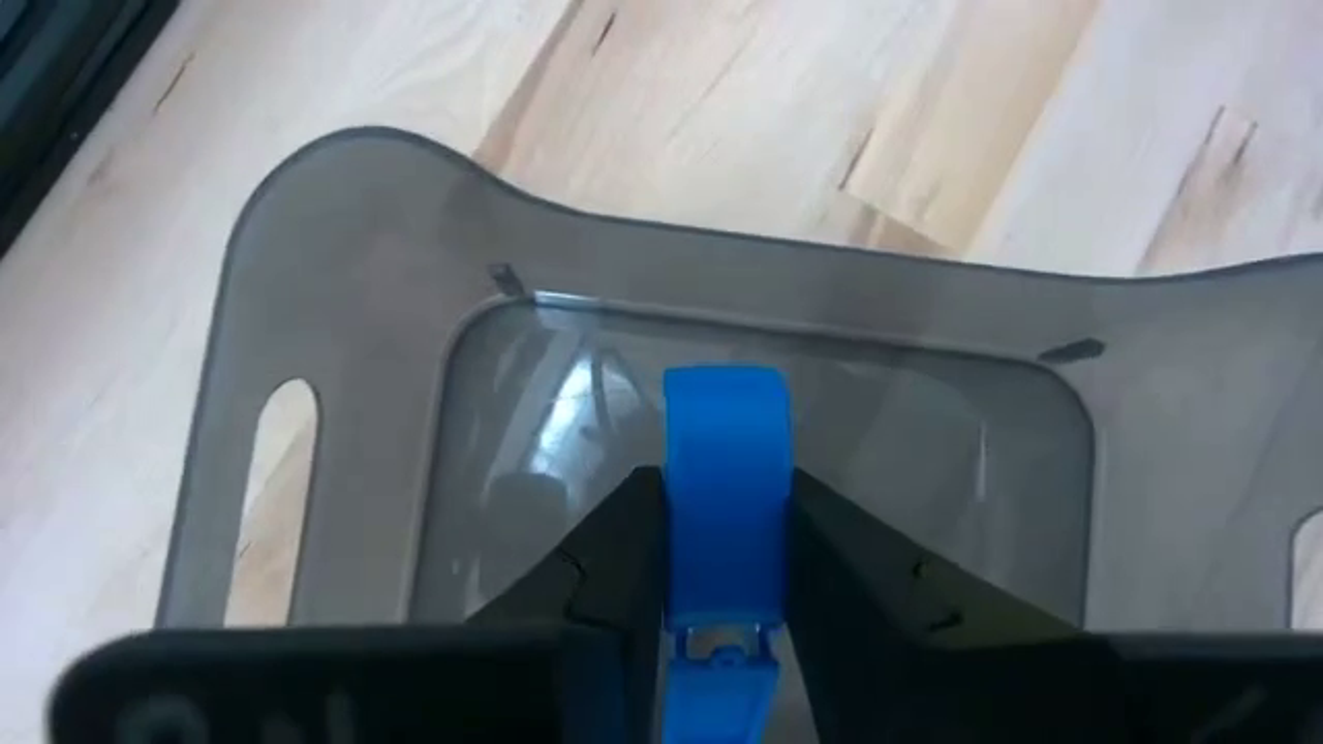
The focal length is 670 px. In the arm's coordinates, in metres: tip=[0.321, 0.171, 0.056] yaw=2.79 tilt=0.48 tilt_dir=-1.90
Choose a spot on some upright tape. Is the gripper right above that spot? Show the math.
Upright tape: at (726, 497)
Where the gripper would land: (727, 495)
Error right in the image ≈ -0.001 m
Error up in the image ≈ 0.001 m
Image right, in the arm's axes = (cos(yaw), sin(yaw)) = (cos(2.79), sin(2.79)) = (-0.939, 0.344)
Image up, in the arm's axes = (-sin(yaw), cos(yaw)) = (-0.344, -0.939)
Move = error right · image right + error up · image up = -0.001 · (-0.939, 0.344) + 0.001 · (-0.344, -0.939) = (0.001, -0.001) m
New position = tip + move = (0.321, 0.171) + (0.001, -0.001) = (0.322, 0.170) m
Length of the move = √(0.001² + (-0.001)²) = 0.001 m
Lined up (within 0.02 m)? 0.001 < 0.02, so yes
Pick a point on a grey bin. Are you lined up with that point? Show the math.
Grey bin: at (342, 311)
Where the gripper would land: (727, 495)
Error right in the image ≈ -0.067 m
Error up in the image ≈ 0.031 m
Image right, in the arm's axes = (cos(yaw), sin(yaw)) = (cos(2.79), sin(2.79)) = (-0.939, 0.344)
Image up, in the arm's axes = (-sin(yaw), cos(yaw)) = (-0.344, -0.939)
Move = error right · image right + error up · image up = -0.067 · (-0.939, 0.344) + 0.031 · (-0.344, -0.939) = (0.052, -0.052) m
New position = tip + move = (0.321, 0.171) + (0.052, -0.052) = (0.373, 0.119) m
Length of the move = √(0.052² + (-0.052)²) = 0.074 m
Lined up (within 0.02 m)? 0.074 ≥ 0.02, so no
